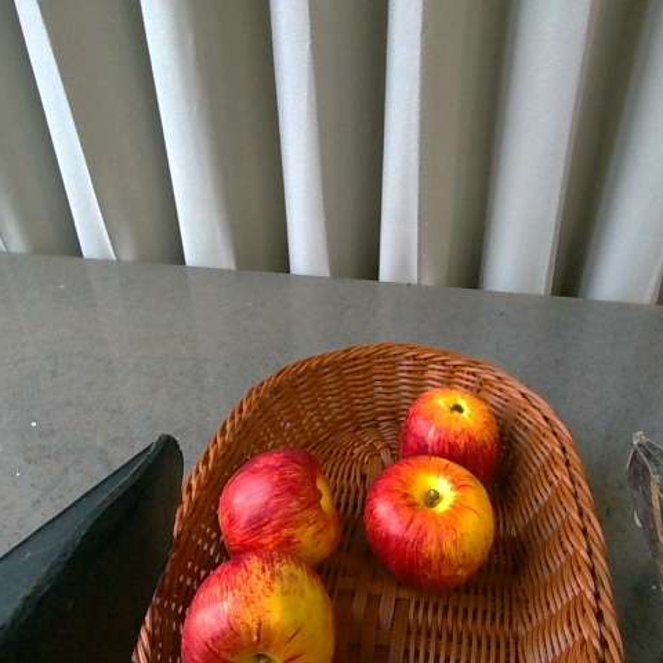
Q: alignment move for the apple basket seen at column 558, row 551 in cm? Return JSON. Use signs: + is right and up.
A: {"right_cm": 10.8, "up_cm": -18.8}
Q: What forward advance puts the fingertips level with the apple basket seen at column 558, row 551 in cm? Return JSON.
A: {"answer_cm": 12.9}
